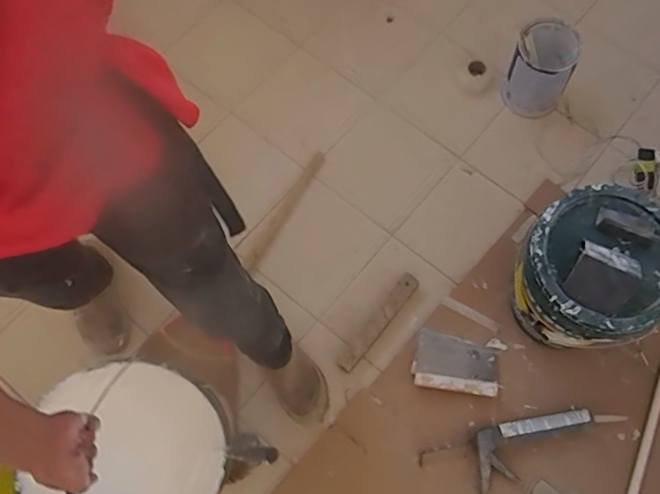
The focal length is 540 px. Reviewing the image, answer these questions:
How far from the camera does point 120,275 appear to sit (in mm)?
1471

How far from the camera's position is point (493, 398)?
4.194 ft

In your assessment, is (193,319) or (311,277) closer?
(193,319)

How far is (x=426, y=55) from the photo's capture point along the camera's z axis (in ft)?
5.83

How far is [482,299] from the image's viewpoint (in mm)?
1413

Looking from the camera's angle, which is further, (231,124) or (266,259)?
(231,124)

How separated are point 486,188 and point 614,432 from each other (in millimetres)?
750

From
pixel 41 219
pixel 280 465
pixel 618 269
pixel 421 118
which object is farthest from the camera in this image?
pixel 421 118

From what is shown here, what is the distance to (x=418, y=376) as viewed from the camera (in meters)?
1.33

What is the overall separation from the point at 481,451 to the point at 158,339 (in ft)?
2.75

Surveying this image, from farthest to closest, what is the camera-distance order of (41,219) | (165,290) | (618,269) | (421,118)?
(421,118)
(618,269)
(165,290)
(41,219)

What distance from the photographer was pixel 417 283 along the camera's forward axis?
1.42 meters

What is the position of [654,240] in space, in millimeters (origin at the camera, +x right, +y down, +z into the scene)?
(663, -14, 1047)

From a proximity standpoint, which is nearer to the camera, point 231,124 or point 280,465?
point 280,465

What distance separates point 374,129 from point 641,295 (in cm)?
94.2

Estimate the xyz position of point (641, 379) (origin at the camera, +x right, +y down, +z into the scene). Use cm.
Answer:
(80.1, 34.1, 129.7)

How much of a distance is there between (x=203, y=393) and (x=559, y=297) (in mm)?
688

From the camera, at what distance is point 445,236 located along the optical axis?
1.52 m

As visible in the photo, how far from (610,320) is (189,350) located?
0.99m

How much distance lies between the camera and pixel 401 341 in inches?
54.68

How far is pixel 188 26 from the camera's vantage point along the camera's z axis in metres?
1.80

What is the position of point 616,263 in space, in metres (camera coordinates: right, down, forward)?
(0.553, 0.030, 0.993)

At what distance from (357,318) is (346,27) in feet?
3.28
